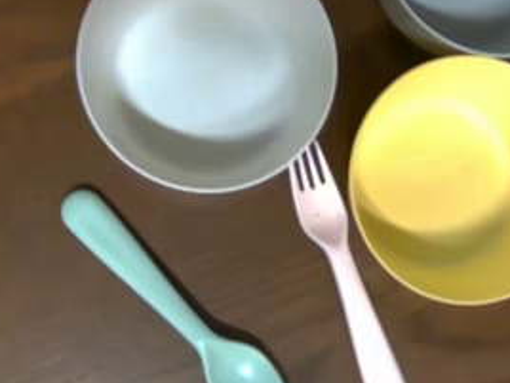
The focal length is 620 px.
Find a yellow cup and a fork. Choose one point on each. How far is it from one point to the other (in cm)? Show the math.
Yellow cup: pixel (469, 155), depth ≈ 33.7 cm
Fork: pixel (313, 187), depth ≈ 33.0 cm
Offset across the image ≈ 8.8 cm
Depth offset = 33.7 - 33.0 = 0.7 cm
Distance = sqrt(offset across the image^2 + depth offset^2) = sqrt(8.8^2 + 0.7^2) = 8.8 cm
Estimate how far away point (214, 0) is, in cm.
32.0
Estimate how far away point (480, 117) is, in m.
0.332
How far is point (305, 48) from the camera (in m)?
0.311
